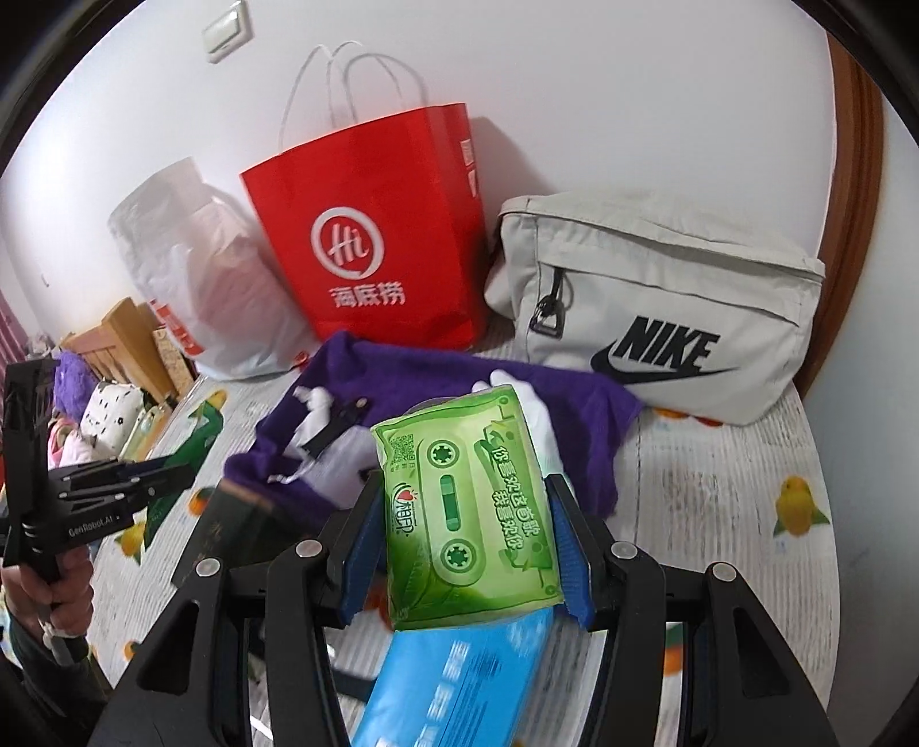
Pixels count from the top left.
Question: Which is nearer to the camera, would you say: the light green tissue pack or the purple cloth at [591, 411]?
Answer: light green tissue pack

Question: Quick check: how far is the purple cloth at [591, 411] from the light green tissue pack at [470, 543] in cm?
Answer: 23.4

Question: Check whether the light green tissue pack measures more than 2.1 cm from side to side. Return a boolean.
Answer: True

